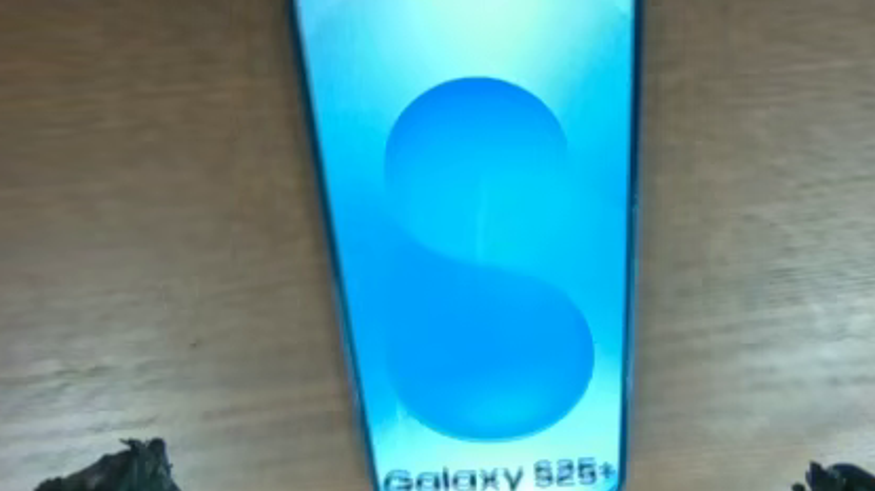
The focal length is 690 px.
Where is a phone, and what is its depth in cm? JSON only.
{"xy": [469, 43], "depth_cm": 15.4}
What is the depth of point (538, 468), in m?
0.205
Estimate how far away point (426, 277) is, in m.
0.179
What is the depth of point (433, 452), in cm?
20.1
